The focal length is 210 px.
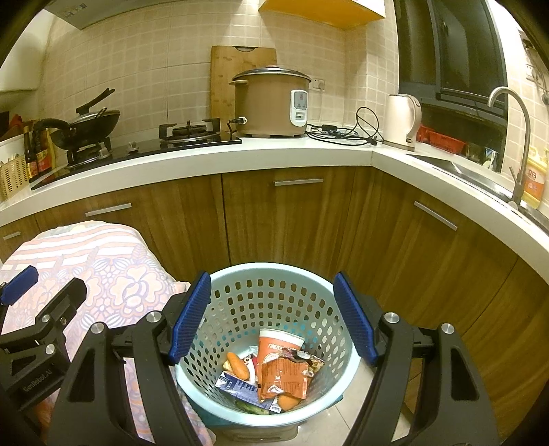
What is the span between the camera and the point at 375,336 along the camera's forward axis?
0.07 m

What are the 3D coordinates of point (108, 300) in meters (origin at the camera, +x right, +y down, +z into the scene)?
(-0.221, 0.102, 0.203)

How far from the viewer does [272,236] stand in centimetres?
61.6

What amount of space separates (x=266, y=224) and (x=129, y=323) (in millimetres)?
444

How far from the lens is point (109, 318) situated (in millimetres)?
180

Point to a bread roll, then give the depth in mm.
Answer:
(237,365), 363 mm

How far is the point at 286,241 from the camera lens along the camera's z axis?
0.64 meters

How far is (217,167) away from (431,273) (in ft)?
1.96

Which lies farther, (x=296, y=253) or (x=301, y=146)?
(x=296, y=253)

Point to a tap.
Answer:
[526,137]

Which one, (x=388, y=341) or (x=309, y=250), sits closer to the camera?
(x=388, y=341)

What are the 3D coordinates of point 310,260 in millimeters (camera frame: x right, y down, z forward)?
(126, 130, 726)

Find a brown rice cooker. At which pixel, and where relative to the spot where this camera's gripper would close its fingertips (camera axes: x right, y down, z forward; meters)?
(274, 103), offset (0.000, -0.405, 0.442)

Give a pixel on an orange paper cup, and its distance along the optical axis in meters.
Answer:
(278, 344), 0.372 meters

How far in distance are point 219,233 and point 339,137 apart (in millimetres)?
565

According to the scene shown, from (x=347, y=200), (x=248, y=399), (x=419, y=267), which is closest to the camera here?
(x=248, y=399)

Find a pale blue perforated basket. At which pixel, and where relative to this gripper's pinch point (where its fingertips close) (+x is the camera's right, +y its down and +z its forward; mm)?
(274,274), offset (0, 55, 240)

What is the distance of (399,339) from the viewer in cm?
5.9

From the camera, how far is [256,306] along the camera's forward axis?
0.40 meters

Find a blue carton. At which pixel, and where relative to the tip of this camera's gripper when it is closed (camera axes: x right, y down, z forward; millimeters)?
(236, 385), offset (-71, 261, 172)

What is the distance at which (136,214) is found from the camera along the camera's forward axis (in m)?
0.44

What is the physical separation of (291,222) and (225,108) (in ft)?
2.04

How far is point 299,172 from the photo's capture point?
54.1 centimetres
